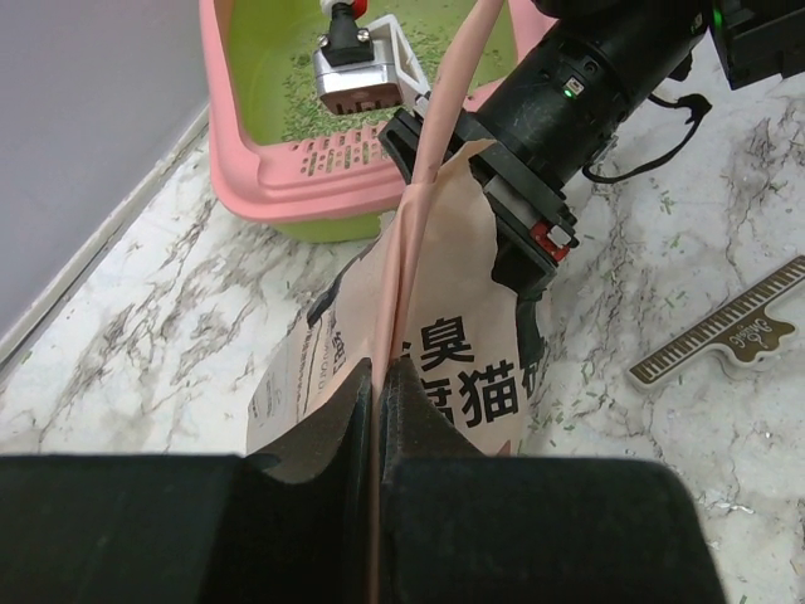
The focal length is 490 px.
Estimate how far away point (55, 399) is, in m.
0.427
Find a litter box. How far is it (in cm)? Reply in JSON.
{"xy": [271, 189], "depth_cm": 34.3}
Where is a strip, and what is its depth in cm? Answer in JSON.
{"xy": [736, 330], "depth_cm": 31.1}
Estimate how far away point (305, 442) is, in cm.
8.4
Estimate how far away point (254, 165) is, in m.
0.344
